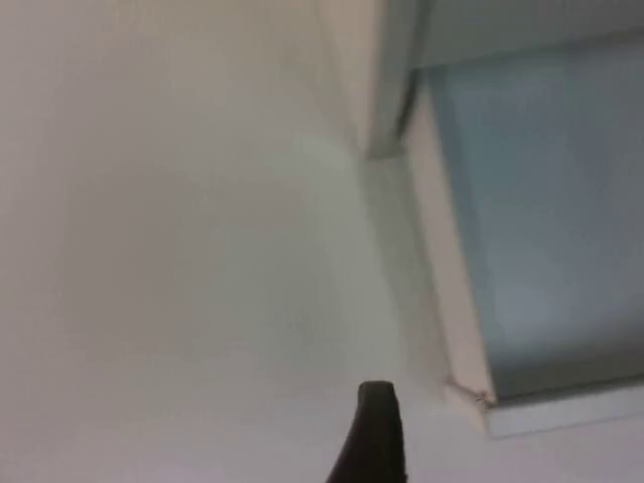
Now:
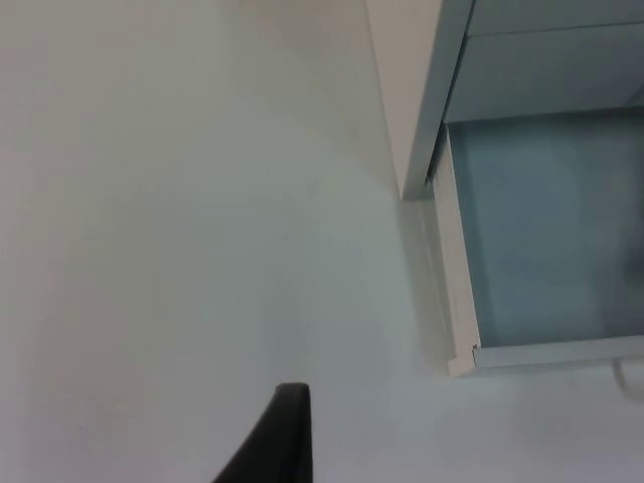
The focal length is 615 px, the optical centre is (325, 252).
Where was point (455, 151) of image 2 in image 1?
[435, 88]
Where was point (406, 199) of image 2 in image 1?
[370, 158]
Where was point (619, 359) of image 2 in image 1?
out of view
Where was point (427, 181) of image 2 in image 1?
[398, 137]
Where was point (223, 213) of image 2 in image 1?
[122, 201]
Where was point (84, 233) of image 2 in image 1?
out of view
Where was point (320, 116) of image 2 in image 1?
[243, 41]
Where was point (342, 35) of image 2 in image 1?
out of view
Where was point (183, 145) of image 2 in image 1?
[54, 103]
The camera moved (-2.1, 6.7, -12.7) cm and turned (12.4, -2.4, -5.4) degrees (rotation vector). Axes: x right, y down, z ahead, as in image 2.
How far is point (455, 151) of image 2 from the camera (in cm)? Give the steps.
Match in image 1: (435, 88)
Lens distortion: small
With the camera's turn undone = (435, 88) rotated by (-12.4, 2.4, 5.4) degrees = (466, 236)
Parallax in y = 236 - 151 = 85 px
Pixels from centre = 236 - 252 = -16 px
Depth = (focal length * move down - pixels from centre * move ahead) / parallax = (615 * 6.7 - (-16) * (-12.7)) / 85 = (4120.5 - 203.2) / 85 = 3917.3 / 85 = 46.1 cm
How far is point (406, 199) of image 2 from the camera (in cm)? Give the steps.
Match in image 1: (370, 158)
Lens distortion: small
With the camera's turn undone = (370, 158) rotated by (-12.4, 2.4, 5.4) degrees = (398, 297)
Parallax in y = 297 - 199 = 98 px
Pixels from centre = 297 - 252 = 45 px
Depth = (focal length * move down - pixels from centre * move ahead) / parallax = (615 * 6.7 - 45 * (-12.7)) / 98 = (4120.5 - (-571.5)) / 98 = 4692 / 98 = 47.9 cm
